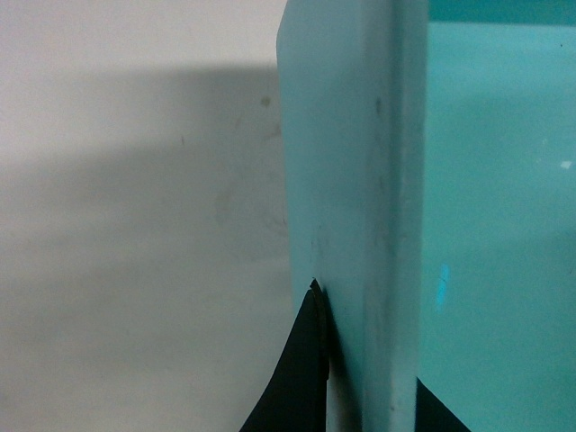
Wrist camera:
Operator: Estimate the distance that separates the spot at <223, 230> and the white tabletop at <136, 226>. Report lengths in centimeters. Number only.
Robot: 4.9
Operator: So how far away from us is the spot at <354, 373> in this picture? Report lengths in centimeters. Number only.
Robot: 7.3
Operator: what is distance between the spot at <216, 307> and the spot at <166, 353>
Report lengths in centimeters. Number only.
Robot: 4.0
